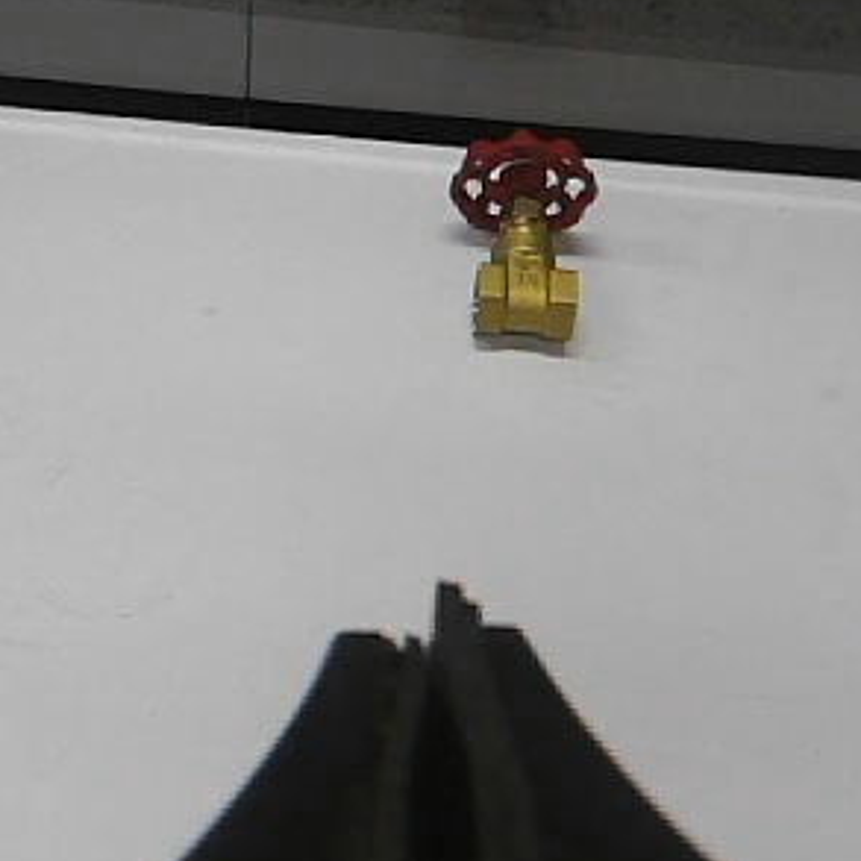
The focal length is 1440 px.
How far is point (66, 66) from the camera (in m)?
0.567
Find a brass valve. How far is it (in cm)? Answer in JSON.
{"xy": [521, 186], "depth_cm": 51.2}
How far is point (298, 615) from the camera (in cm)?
40.0
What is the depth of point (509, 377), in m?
0.481
